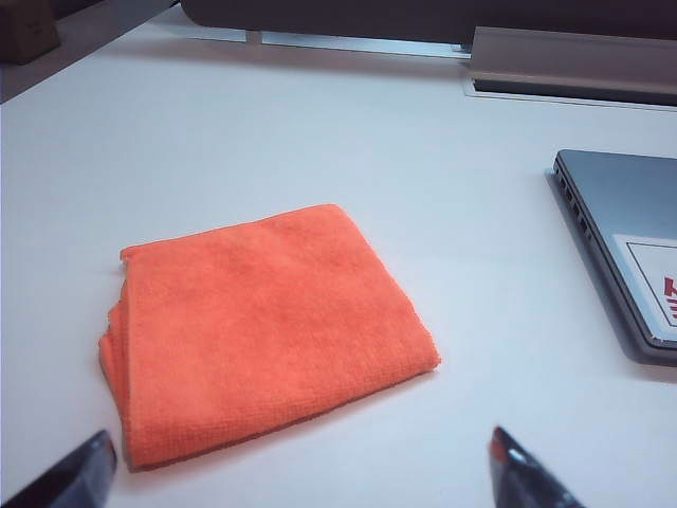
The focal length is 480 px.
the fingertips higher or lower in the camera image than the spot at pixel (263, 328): lower
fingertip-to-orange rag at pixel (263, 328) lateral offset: 37 mm left
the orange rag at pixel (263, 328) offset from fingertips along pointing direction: 142 mm
